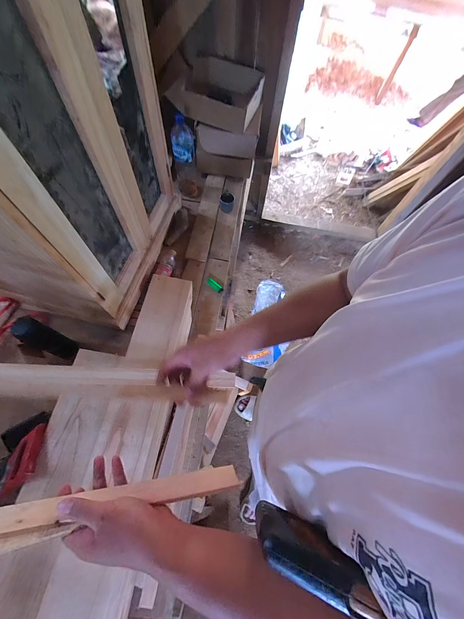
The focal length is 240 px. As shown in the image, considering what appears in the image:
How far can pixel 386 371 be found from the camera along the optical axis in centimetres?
21.5

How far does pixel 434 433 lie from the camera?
6.68 inches

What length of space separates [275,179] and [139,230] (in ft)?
5.467

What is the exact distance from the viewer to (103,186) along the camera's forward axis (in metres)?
0.594

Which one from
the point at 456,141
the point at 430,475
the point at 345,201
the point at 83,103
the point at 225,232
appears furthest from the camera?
the point at 345,201

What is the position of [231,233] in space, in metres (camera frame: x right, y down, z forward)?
(-0.003, -0.327, 1.029)

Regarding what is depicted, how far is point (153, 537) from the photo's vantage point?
281mm

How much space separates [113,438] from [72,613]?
260 millimetres

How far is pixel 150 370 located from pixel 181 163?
0.870 metres

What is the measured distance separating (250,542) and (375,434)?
0.237 metres

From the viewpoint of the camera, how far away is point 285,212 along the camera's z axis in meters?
1.968

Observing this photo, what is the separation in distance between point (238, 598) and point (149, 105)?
3.442ft

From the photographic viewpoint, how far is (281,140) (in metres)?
1.980

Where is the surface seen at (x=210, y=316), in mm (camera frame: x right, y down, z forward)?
(-79, 27, 881)

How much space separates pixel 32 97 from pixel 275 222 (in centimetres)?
161.4

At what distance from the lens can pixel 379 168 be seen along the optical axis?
2098 millimetres

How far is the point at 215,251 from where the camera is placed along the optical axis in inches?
38.75

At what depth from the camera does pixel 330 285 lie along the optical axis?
437 millimetres

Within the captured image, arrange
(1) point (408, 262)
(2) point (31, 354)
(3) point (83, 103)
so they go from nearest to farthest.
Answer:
(1) point (408, 262), (3) point (83, 103), (2) point (31, 354)

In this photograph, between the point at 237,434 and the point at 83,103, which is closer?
the point at 83,103

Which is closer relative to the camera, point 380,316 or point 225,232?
point 380,316

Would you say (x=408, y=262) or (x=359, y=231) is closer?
(x=408, y=262)

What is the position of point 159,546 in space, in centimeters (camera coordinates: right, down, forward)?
(-8.4, 27.3, 27.7)
